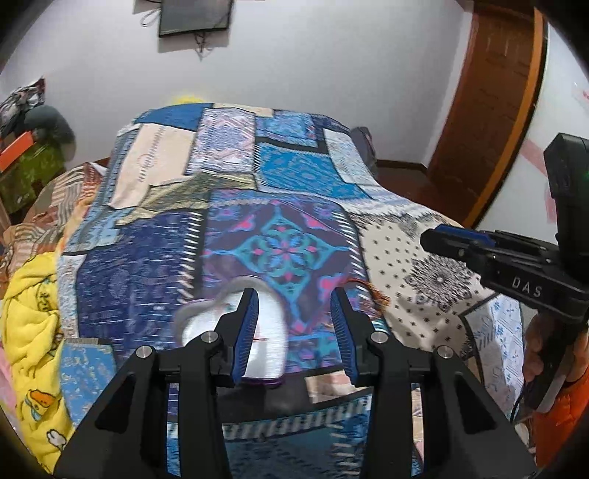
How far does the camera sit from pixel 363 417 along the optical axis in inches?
5.82

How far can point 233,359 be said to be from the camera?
6.9cm

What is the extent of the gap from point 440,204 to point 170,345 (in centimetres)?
212.2

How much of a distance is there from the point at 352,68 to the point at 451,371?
1651mm

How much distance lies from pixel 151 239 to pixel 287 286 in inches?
6.98

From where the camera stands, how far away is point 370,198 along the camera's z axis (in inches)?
19.89

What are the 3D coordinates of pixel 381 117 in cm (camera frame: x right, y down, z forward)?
(67.5, -94.4, 150.9)

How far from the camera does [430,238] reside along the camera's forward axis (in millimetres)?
153

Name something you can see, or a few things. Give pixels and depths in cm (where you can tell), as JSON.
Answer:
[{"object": "heart-shaped tin", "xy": [208, 316], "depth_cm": 18.1}, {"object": "wooden door", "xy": [490, 111]}, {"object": "yellow blanket", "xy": [30, 324]}, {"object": "bangles", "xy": [372, 291]}]

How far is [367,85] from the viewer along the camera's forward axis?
50.47 inches

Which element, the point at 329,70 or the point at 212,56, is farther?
the point at 329,70

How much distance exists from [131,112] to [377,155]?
1905mm

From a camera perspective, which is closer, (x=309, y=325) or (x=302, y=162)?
(x=309, y=325)

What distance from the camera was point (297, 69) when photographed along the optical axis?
43.86 inches

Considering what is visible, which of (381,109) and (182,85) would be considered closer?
(182,85)

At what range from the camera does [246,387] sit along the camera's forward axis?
157 millimetres

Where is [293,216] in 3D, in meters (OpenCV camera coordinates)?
(-0.003, -0.029, 0.305)

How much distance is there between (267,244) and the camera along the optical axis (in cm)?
26.3
